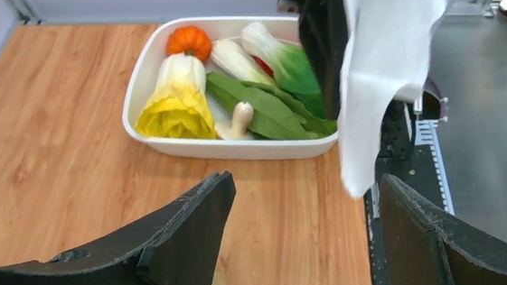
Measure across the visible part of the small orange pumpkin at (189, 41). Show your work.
Actual size ≈ 7.4 cm
Edge pixels: (169, 38), (211, 46)
Size in the image = √((211 - 169)² + (46 - 38)²) = 43 px
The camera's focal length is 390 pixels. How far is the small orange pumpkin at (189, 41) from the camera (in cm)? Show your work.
Depth = focal length · actual size / size in the image = 390 · 7.4 / 43 = 67.1 cm
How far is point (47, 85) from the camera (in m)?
0.736
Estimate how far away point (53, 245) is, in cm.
56.3
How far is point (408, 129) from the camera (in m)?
0.662
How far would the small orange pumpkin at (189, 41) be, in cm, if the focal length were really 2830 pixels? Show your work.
Depth = focal length · actual size / size in the image = 2830 · 7.4 / 43 = 487.0 cm
